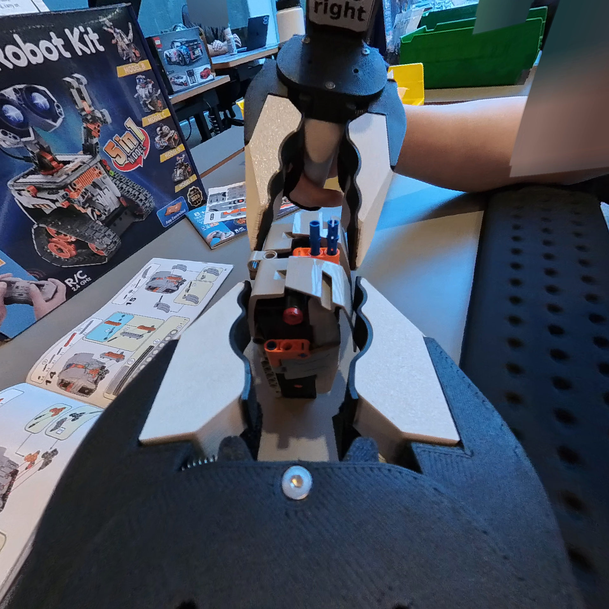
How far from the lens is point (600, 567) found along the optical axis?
0.11 meters

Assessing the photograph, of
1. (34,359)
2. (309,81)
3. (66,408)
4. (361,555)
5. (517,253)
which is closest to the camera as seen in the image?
(361,555)

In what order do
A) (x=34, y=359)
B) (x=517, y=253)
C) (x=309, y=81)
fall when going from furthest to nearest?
(x=34, y=359) > (x=517, y=253) > (x=309, y=81)

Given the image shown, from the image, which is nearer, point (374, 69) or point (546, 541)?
point (546, 541)

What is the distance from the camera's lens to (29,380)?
0.23 m

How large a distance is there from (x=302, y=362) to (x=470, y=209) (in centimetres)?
32.1

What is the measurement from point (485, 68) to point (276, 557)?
908 millimetres

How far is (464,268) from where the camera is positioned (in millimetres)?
259

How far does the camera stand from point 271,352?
0.404ft

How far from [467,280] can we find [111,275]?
0.42m

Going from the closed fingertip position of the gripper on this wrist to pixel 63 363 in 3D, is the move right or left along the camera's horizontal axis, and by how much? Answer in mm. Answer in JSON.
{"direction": "left", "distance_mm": 221}

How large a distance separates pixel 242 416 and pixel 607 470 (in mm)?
183

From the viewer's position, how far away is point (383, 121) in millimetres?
160

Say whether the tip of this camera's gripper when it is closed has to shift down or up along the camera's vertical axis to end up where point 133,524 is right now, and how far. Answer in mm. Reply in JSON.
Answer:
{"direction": "down", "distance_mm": 53}

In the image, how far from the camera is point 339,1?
153mm

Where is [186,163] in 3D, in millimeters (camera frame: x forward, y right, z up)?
(388, -179, 214)

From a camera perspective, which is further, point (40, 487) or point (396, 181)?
point (396, 181)

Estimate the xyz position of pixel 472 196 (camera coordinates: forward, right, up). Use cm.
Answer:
(34.3, 22.5, 14.5)

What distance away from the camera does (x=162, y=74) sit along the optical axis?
158.3cm

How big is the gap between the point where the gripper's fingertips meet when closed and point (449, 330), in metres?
0.14

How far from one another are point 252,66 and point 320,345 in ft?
9.63

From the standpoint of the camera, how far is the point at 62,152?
0.27 meters

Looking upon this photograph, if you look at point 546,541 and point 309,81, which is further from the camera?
point 309,81

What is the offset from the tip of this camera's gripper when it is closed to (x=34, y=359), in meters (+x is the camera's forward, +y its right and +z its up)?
(0.103, -0.270, -0.069)

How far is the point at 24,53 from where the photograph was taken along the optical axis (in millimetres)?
226

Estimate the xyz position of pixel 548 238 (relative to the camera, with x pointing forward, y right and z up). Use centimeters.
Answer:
(24.0, 23.0, 6.2)

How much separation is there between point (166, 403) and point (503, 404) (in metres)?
0.18
